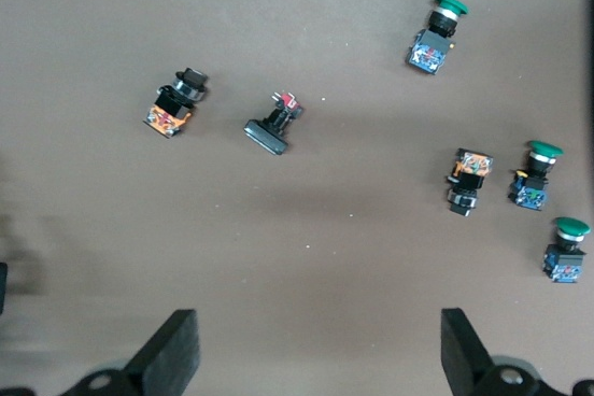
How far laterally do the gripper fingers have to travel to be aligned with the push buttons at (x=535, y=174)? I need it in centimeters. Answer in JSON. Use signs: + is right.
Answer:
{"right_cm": 23.7}
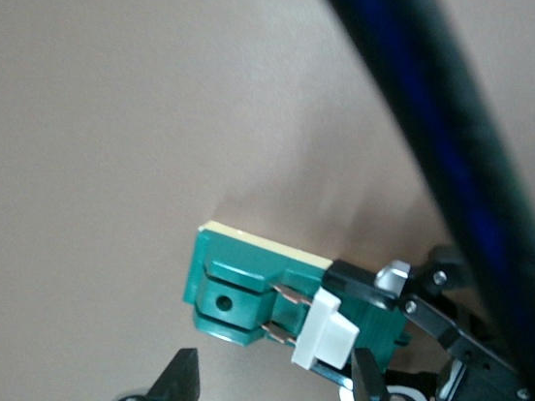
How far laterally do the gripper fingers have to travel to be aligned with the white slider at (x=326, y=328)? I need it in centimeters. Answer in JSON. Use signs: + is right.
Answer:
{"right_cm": 2.4}
